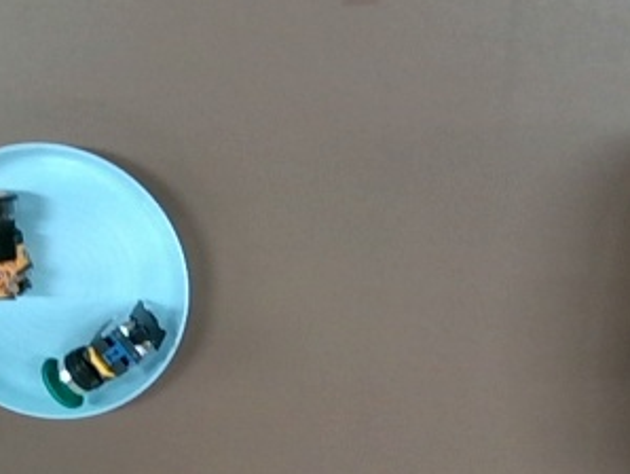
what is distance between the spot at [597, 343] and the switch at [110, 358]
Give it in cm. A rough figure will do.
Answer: approximately 32 cm
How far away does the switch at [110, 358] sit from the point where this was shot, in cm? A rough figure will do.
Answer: approximately 51 cm
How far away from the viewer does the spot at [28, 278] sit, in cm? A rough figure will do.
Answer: approximately 54 cm
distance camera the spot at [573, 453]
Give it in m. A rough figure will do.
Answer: approximately 0.56 m
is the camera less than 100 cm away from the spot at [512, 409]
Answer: yes
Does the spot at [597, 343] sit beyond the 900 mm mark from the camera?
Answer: no
